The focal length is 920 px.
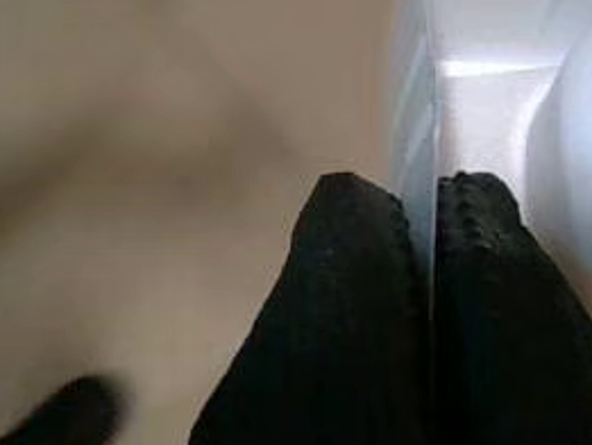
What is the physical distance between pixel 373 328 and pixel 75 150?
81.6 centimetres

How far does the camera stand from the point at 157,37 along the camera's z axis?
0.87 meters

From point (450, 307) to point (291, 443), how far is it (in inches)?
0.79

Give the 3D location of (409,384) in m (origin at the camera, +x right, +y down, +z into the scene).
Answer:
(0.008, 0.011, 0.065)

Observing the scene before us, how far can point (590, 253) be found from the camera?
0.325 ft

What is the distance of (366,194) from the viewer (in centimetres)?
8.3

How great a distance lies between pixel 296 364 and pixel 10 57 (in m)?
0.88

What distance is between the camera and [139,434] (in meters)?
0.74

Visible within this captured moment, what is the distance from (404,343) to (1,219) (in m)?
0.82

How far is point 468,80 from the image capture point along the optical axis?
0.12 m

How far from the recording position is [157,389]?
75.9 cm

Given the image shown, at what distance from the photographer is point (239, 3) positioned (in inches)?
34.27

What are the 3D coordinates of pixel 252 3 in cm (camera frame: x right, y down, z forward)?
(-4.1, -21.2, 86.9)

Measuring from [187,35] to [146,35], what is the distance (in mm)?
40

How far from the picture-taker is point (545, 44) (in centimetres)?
12.2

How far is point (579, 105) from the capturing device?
0.11m

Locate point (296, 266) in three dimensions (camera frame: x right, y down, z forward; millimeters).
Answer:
(0, 4, 75)
